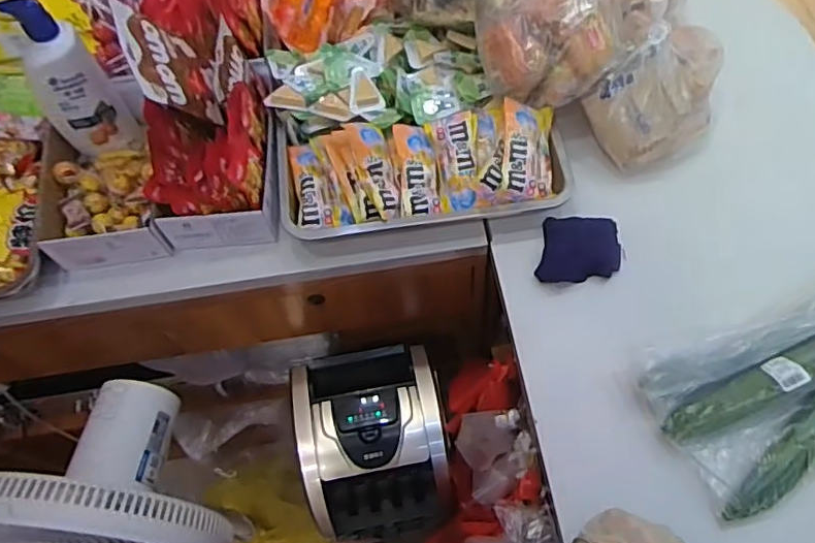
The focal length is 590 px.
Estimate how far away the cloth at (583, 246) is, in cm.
80.0
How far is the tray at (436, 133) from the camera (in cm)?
83.9
